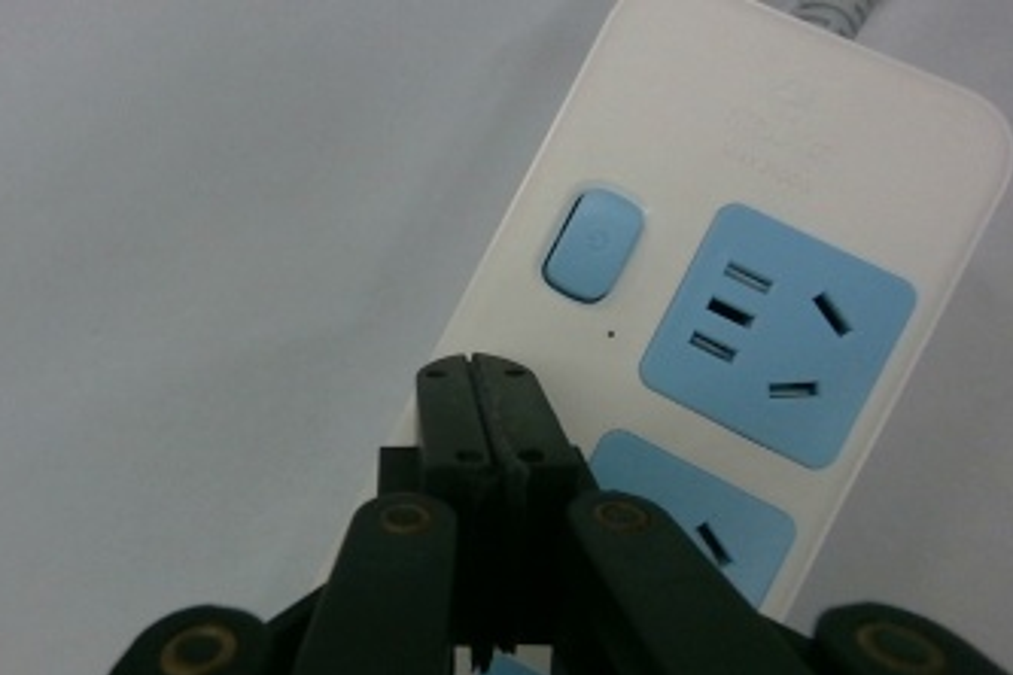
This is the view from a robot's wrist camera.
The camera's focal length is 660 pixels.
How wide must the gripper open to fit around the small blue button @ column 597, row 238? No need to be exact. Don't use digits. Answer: Eleven millimetres.
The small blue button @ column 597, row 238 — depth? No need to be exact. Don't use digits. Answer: One hundred ten millimetres.
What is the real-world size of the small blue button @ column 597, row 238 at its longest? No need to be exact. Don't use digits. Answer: Nineteen millimetres.
